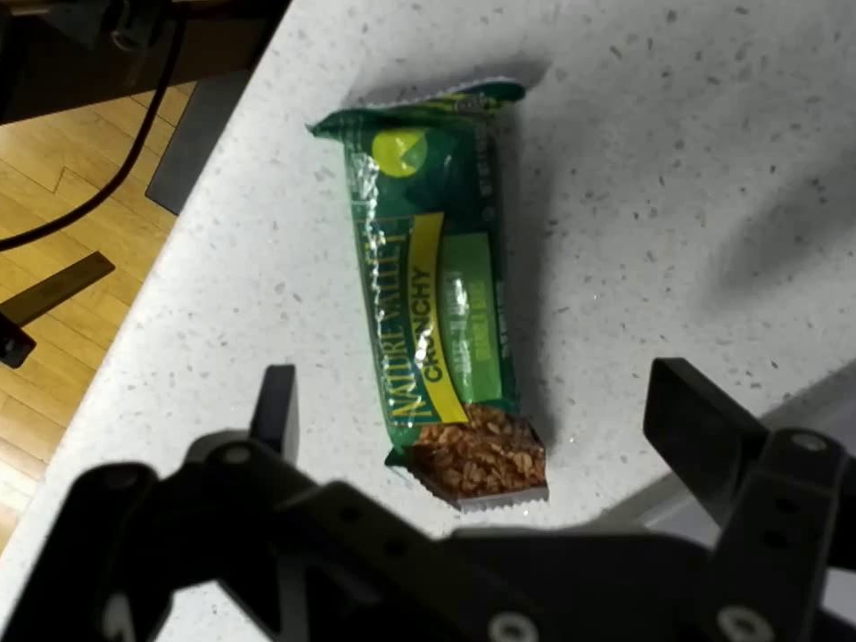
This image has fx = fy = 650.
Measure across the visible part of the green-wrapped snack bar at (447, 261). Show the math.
True size: about 12.9 cm
Endpoints: (416, 102), (496, 505)
Apparent size = sqrt((496 - 416)^2 + (505 - 102)^2) = 411 px
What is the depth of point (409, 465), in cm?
20.7
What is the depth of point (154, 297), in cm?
22.2
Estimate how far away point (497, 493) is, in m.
0.213
